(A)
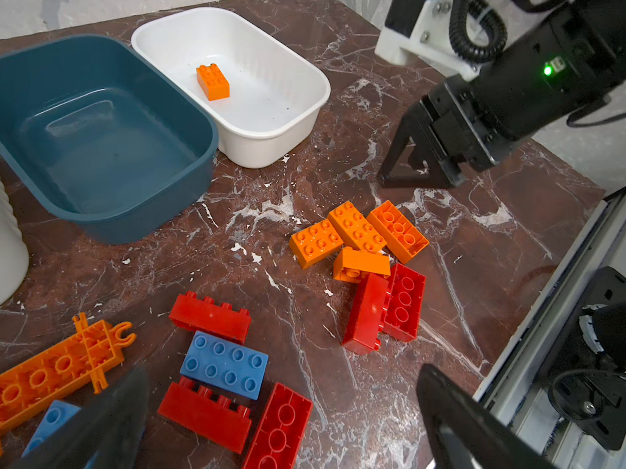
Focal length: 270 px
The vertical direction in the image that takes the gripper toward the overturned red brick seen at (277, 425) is down.
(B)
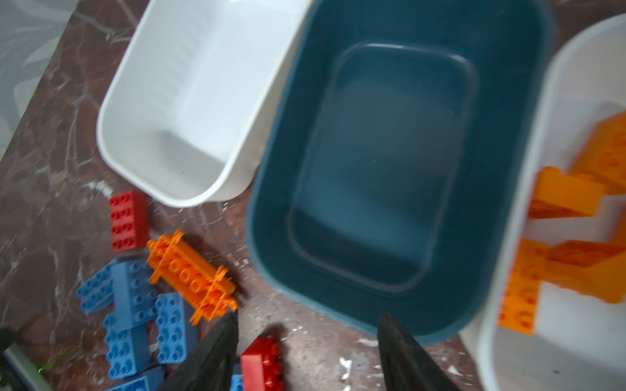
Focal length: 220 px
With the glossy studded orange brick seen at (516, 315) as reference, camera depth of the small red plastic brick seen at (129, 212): farther.
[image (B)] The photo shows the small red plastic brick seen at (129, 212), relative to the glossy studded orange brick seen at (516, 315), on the left.
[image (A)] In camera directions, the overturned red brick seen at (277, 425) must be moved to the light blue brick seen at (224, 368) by 0.042m left, 0.033m up and 0.013m forward.
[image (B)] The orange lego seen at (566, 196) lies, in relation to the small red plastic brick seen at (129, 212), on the right side of it in the image.
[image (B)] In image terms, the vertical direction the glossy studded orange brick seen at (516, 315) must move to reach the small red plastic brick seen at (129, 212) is up.
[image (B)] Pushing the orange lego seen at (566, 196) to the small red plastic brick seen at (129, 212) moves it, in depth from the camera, farther
